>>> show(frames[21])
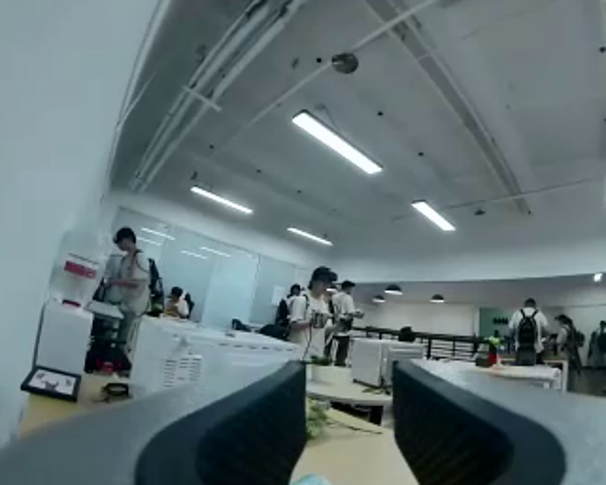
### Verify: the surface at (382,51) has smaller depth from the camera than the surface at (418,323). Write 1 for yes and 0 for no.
1

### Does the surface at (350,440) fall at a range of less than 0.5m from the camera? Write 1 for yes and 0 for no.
0

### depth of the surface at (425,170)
4.21m

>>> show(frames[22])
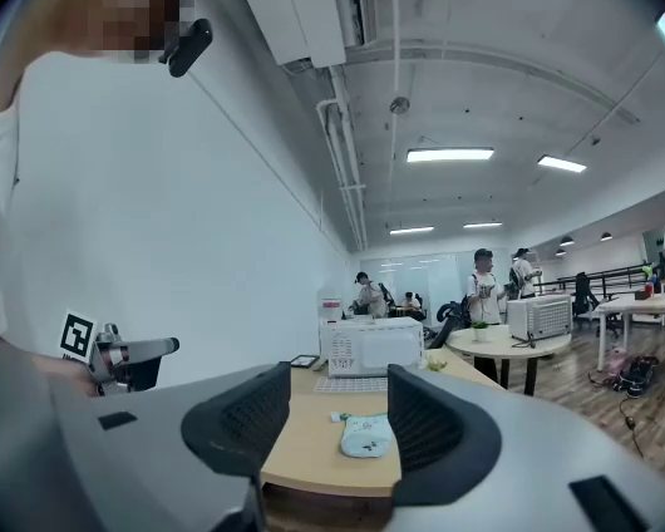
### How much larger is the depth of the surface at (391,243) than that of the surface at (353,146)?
3.79m

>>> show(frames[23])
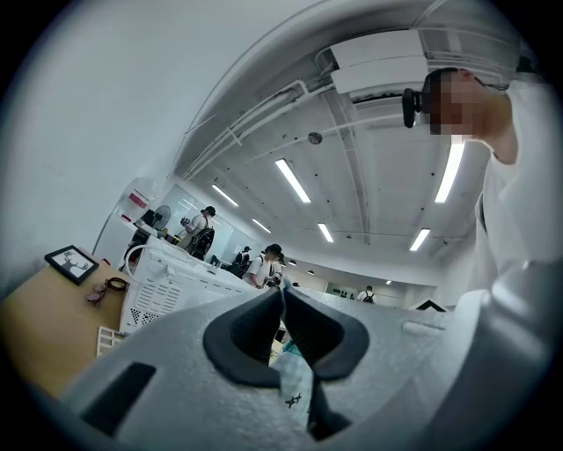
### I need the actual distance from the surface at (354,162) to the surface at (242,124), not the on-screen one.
2.13m

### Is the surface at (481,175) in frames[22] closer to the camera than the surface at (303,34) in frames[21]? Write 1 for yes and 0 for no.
0

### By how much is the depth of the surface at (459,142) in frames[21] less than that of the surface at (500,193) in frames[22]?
0.76m

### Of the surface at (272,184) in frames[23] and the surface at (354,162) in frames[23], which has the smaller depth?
the surface at (354,162) in frames[23]

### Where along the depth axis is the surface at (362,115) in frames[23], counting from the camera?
1.52m

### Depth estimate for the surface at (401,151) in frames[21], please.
3.94m

